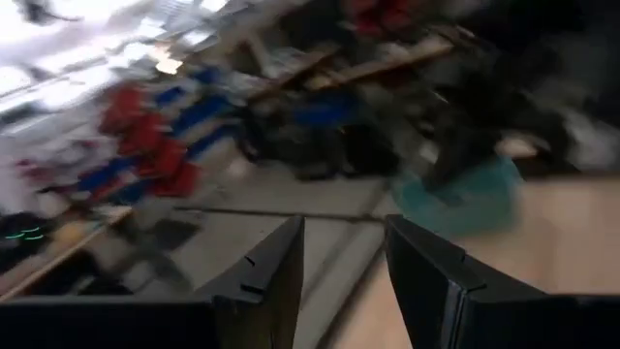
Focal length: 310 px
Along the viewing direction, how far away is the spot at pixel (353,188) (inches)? 104.5 in from the camera.
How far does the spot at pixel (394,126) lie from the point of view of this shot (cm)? It's about 317.8 cm away.
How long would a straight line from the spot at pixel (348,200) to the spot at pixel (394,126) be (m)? The distance is about 1.104 m.
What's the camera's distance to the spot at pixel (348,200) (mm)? Around 2521 mm.
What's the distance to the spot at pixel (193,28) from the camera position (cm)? About 452.5 cm from the camera.
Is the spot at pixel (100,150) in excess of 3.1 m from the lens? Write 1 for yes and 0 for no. 1
